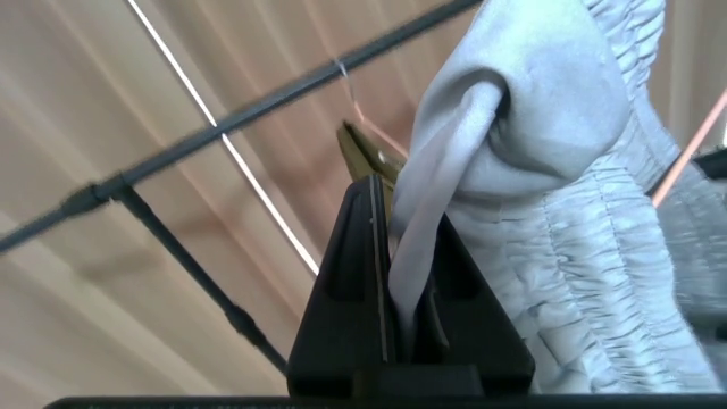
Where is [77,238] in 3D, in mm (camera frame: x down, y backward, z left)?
(61, -648, 498)

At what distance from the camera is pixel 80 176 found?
58.6cm

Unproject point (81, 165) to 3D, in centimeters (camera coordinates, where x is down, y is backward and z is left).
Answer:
(-6.1, -57.9, 43.9)

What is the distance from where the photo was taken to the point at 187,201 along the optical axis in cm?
71.6

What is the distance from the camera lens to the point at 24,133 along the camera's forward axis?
1.755 ft

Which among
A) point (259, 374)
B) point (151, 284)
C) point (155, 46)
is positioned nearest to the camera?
point (155, 46)

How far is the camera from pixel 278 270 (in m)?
0.879

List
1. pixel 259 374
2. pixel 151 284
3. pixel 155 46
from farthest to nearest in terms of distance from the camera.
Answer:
pixel 259 374 → pixel 151 284 → pixel 155 46

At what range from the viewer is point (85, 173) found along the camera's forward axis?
0.587 metres

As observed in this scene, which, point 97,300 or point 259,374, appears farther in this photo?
point 259,374

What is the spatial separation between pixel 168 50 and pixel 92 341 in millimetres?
607

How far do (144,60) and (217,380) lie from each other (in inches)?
30.43

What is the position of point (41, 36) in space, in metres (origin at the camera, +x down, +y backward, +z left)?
(-0.229, -0.503, 0.435)

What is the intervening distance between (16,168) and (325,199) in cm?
52.7

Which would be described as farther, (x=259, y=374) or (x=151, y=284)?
(x=259, y=374)

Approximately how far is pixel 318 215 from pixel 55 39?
53.9 centimetres

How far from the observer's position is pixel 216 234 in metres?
0.770

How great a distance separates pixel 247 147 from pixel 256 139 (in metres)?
0.024

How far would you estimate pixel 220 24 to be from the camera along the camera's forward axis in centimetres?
57.6

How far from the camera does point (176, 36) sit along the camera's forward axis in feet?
1.852

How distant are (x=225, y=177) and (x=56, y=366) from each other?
0.522 meters

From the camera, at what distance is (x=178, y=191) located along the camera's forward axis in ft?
2.299

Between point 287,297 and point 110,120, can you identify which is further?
point 287,297
